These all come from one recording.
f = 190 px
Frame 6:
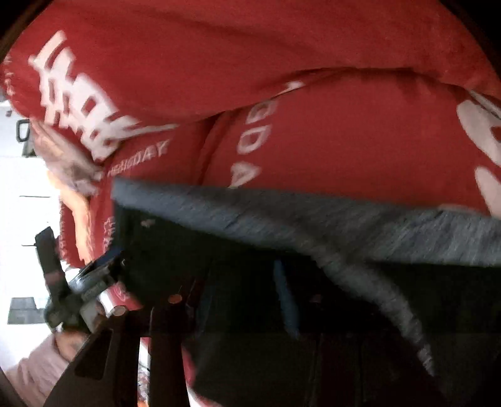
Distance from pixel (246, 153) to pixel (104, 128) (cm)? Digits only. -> 23.7
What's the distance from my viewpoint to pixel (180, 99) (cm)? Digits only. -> 16.0
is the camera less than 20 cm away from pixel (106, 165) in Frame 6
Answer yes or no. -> No
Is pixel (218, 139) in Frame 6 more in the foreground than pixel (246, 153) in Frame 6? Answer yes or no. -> No
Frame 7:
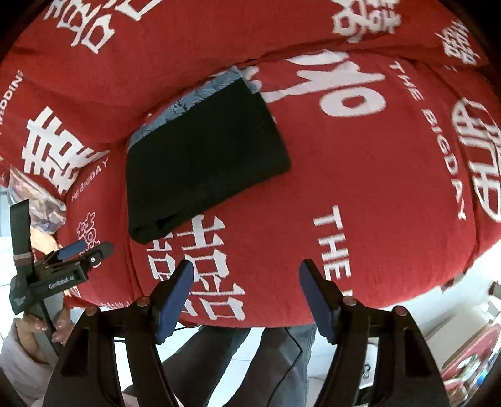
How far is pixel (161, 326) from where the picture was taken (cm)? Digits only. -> 6.7
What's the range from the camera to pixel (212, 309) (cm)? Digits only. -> 33.0
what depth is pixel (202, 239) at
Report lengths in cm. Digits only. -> 31.9
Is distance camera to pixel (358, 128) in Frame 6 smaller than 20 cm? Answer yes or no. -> Yes
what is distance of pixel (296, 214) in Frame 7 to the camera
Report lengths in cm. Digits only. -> 27.2
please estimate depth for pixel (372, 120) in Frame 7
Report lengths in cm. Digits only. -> 23.4
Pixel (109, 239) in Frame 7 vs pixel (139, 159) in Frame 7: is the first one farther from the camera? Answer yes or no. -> Yes
